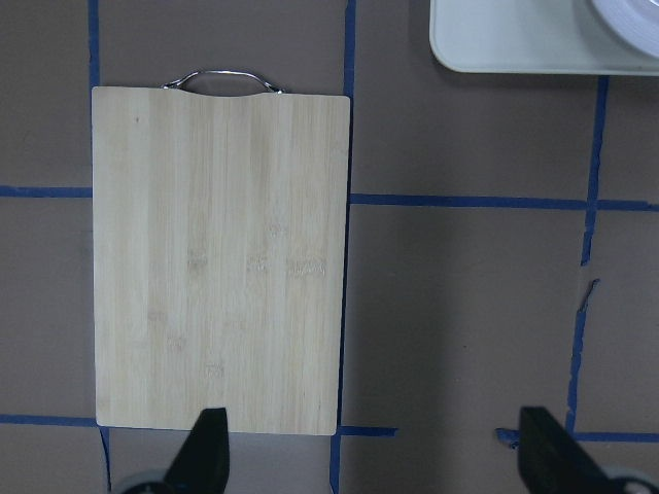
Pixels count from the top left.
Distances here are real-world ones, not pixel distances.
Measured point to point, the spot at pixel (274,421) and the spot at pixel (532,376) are 26.4 centimeters apart.
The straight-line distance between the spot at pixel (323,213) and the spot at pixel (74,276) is 25.2 centimeters.
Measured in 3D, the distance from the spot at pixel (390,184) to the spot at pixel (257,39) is 18.2 centimeters.
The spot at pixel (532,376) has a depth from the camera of 48.0 centimeters.
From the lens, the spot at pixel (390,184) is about 45.5 centimeters away.
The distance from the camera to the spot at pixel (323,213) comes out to 44.7 centimeters.
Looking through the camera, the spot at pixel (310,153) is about 43.9 centimeters away.
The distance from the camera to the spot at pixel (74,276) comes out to 46.5 centimeters.
